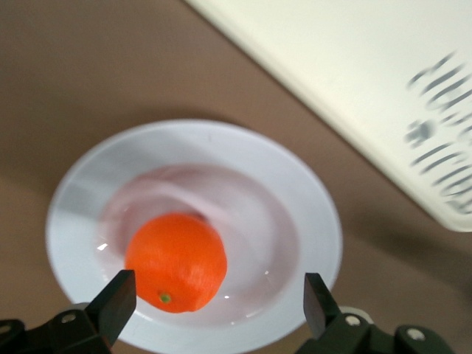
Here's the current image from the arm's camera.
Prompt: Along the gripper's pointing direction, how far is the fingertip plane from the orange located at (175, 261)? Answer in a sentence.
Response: Counting only the direction the gripper points, the orange located at (175, 261) is ahead of the jaw tips by 2.0 centimeters.

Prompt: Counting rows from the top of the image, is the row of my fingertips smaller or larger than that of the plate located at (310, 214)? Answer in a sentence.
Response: The row number is larger for the fingertips.

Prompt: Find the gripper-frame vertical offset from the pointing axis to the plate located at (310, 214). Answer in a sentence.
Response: For the arm to point straight at the plate located at (310, 214), its up/down shift in gripper coordinates is 3.3 centimeters up.

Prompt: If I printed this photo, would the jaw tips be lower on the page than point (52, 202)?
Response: Yes.

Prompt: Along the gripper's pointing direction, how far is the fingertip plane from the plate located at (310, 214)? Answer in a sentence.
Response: Counting only the direction the gripper points, the plate located at (310, 214) is ahead of the jaw tips by 4.9 centimeters.

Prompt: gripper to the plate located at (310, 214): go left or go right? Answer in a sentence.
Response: In this image, the plate located at (310, 214) sits on the gripper's right.

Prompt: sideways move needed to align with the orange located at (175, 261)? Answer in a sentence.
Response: The lateral move that lines the hand up with the orange located at (175, 261) is 3.0 centimeters to the left.

